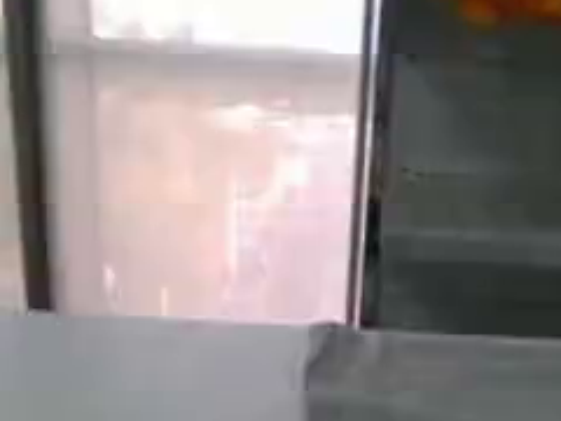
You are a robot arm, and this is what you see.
Relative to the camera, is pixel (403, 122) farther off than pixel (300, 382)?
[A] Yes
[B] No
-> A
How far from the camera would you say pixel (291, 5) is?
[A] 8.7 ft
[B] 1.8 ft
[C] 3.1 ft
[D] 5.2 ft
-> D
depth of pixel (405, 50)
[A] 7.3 ft
[B] 4.4 ft
-> B
How much distance separates the camera from pixel (407, 171)?
[A] 7.2 ft
[B] 4.6 ft
[C] 11.4 ft
[D] 2.9 ft
-> B
